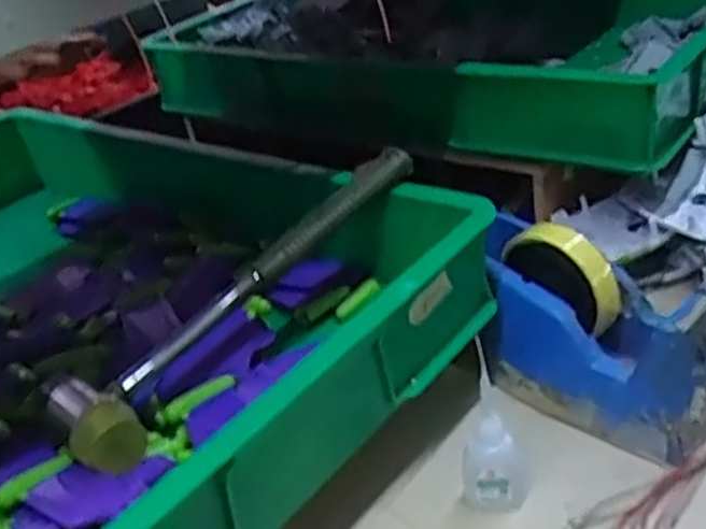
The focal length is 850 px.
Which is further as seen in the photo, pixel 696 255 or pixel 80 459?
pixel 696 255

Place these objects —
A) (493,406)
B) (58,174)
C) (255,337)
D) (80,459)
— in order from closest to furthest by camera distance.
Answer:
(80,459) < (493,406) < (255,337) < (58,174)

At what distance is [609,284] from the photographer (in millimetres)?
515

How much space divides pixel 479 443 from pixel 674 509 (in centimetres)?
11.4

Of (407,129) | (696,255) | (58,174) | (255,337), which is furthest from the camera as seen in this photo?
(58,174)

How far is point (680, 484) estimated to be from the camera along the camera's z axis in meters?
0.478

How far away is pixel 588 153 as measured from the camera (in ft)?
2.059

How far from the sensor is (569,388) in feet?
1.739

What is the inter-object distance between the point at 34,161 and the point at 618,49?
1.887 feet

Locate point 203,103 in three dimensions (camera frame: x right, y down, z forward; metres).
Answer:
(-0.147, -0.159, 0.848)

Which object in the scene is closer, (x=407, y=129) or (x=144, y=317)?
(x=144, y=317)

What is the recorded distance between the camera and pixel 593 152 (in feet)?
2.057

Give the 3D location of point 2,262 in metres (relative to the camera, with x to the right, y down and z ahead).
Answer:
(-0.287, -0.001, 0.711)

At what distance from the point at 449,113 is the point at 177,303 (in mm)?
261

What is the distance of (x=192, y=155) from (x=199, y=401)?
0.249 m

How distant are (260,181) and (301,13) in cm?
34.9

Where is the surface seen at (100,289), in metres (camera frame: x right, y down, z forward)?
(-0.181, 0.018, 0.620)

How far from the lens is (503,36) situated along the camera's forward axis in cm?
87.5

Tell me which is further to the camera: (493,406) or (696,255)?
(696,255)

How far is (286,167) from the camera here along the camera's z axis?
0.606 metres

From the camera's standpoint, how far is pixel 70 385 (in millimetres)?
474

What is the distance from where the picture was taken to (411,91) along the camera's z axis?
27.00 inches

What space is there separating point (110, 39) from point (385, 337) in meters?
0.826
